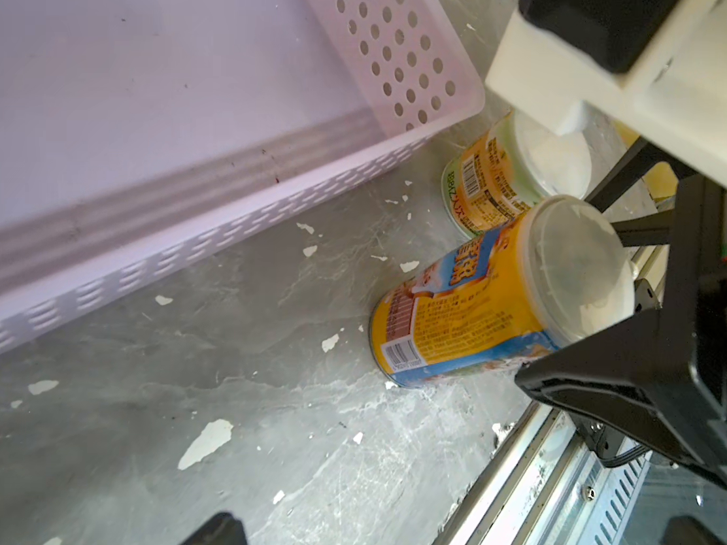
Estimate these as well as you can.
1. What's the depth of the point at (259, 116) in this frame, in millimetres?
around 286 mm
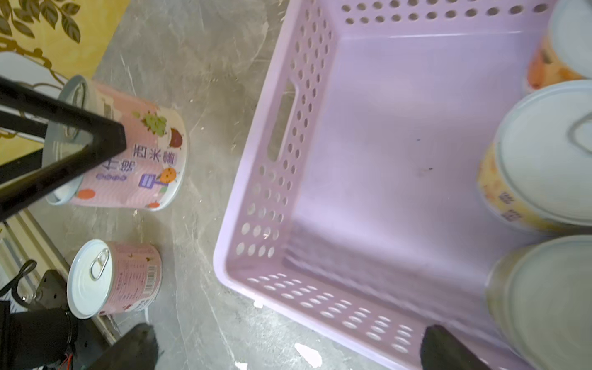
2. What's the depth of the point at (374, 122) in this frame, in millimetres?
around 268 mm
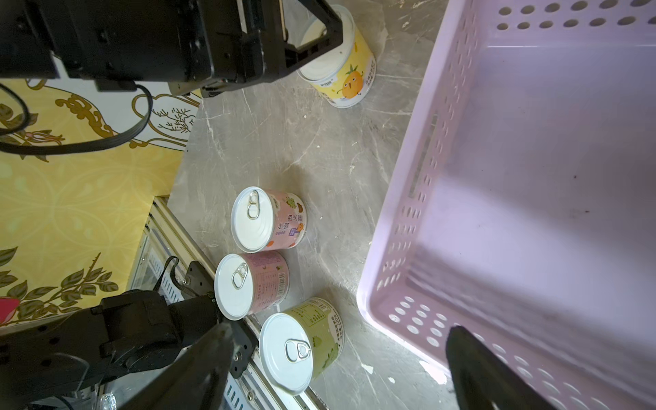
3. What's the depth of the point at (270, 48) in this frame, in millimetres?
around 128 mm
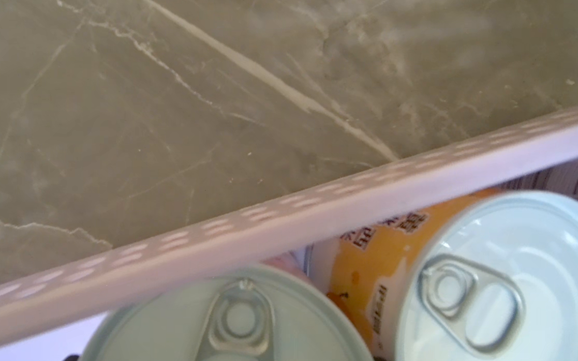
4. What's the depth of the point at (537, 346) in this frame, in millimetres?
around 111 mm
